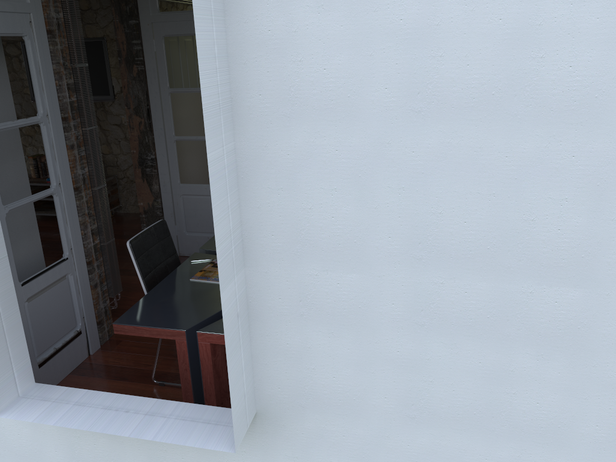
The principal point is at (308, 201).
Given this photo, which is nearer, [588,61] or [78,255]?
[588,61]

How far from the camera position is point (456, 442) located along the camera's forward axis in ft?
5.81

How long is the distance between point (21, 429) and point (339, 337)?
1.50 m

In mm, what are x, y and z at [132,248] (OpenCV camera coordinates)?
(-1001, 270, 3030)

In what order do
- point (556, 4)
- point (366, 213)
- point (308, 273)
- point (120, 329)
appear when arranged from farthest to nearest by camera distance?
1. point (120, 329)
2. point (308, 273)
3. point (366, 213)
4. point (556, 4)

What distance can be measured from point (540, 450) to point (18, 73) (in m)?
6.85

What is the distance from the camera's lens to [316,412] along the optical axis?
1873 mm

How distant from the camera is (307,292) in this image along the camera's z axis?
174cm

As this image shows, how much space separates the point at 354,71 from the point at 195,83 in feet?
11.3

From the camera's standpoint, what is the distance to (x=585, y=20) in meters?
1.33

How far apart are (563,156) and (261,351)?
1.14m

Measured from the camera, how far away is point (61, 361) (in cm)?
331

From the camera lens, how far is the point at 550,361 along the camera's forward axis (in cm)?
161

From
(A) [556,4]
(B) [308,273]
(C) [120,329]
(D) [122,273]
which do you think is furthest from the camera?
(D) [122,273]

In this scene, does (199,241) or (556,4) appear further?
(199,241)

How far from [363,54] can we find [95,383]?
2.78 metres

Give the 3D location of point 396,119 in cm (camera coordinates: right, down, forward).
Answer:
(25, -23, 151)

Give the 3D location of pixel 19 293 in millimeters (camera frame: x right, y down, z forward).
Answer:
(-1606, 513, 2966)

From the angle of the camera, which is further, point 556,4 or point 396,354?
point 396,354

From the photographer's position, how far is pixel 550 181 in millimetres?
1463

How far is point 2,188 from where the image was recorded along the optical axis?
10.7 ft

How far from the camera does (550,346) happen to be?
160cm

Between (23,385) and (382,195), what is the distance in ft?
5.31
